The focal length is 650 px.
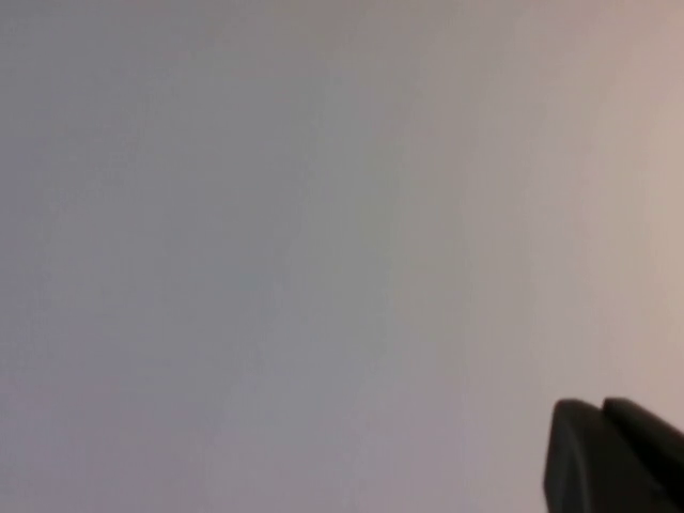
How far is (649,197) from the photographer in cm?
48.8

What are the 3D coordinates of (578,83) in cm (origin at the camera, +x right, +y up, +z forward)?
(17.3, 13.6, 47.5)

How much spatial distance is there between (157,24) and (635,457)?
1.510 ft

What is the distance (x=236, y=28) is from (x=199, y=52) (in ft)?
0.106

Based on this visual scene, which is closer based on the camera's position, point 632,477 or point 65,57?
point 632,477

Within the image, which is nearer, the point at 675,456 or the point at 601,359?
the point at 675,456

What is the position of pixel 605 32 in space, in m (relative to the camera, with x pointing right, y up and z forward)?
(0.188, 0.169, 0.463)

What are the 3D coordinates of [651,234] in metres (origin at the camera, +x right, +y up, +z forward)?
(0.234, 0.027, 0.492)

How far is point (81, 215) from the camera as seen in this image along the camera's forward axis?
479 mm

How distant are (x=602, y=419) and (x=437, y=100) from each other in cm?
41.3

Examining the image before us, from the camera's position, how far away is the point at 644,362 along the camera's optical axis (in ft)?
1.645

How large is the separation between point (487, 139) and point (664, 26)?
0.141 m

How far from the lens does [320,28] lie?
1.557 ft

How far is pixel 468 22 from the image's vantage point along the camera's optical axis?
1.539ft

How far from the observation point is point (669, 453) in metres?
0.093

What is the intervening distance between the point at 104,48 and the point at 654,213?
1.379ft

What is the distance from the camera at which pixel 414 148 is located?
1.634ft

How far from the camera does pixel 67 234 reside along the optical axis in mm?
479

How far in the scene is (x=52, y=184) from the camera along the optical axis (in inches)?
18.72

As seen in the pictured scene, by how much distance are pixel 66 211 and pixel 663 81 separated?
440 millimetres
